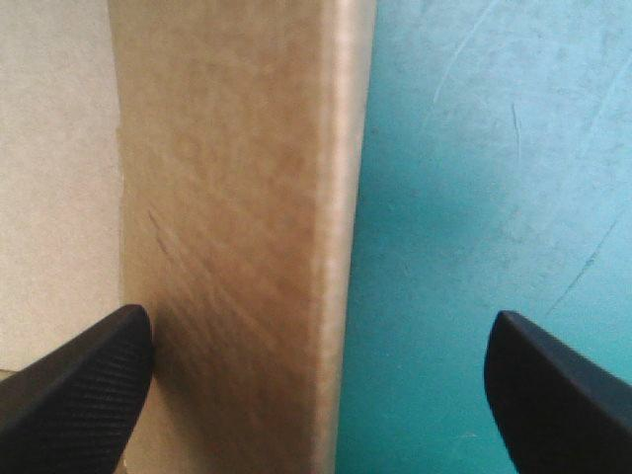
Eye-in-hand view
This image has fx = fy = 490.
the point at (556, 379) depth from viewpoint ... 3.6 in
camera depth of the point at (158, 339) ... 5.1 in
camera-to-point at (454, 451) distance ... 7.6 in
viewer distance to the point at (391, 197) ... 6.6 in
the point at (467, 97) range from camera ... 6.1 in
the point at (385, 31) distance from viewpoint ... 5.9 in
